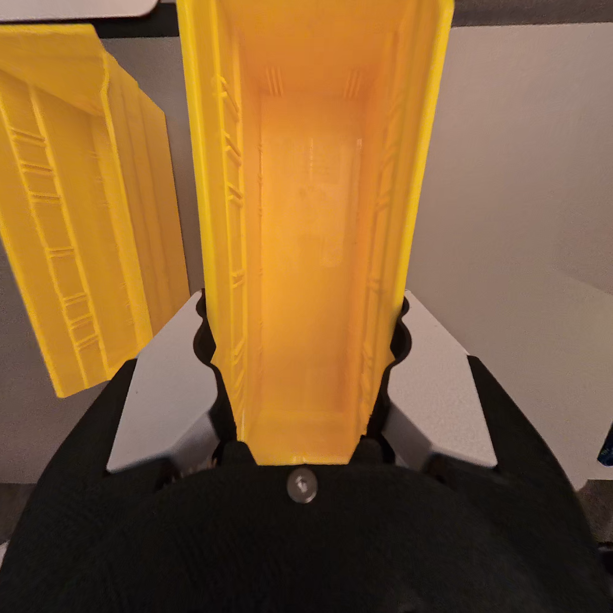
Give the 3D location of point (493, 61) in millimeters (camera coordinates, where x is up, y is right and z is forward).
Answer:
(230, 176, 241)

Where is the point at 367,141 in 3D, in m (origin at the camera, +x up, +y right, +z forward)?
(0.110, 0.041, 0.172)

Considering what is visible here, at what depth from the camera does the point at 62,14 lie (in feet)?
0.770

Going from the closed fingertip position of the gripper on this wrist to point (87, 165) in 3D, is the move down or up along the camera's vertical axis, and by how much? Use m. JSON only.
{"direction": "up", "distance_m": 0.131}

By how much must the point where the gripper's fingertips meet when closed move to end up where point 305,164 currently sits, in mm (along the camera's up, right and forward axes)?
(89, 1, 33)

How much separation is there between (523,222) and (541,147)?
0.072m

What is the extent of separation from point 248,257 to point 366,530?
0.156m

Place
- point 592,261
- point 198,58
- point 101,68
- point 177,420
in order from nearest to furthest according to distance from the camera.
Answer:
point 177,420 < point 198,58 < point 101,68 < point 592,261

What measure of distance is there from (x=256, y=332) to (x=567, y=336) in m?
0.388

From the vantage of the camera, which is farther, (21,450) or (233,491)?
(21,450)

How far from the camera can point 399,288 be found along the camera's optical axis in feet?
0.384

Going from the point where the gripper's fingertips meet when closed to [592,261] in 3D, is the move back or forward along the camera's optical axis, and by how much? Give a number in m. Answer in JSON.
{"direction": "forward", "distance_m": 0.142}

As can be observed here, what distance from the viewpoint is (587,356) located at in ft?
1.089

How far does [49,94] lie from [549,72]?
45.3 centimetres

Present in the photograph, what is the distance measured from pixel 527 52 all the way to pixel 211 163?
0.326 meters

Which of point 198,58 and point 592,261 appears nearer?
point 198,58

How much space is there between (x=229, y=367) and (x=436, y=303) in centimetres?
26.7

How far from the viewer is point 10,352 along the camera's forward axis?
35.0 cm

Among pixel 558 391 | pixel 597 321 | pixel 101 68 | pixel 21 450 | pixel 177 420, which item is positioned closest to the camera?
pixel 177 420

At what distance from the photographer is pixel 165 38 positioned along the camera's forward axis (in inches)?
9.51

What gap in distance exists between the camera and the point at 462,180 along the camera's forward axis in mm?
273

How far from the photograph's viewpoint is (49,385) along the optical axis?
36.5 centimetres

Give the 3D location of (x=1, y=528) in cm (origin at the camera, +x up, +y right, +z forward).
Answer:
(-128.3, -176.2, 148.4)

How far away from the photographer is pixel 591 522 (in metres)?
1.390

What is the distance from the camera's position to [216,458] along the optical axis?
7.4 centimetres

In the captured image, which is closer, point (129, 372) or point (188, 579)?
point (188, 579)

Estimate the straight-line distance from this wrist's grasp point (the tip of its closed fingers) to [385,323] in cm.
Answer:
5.3
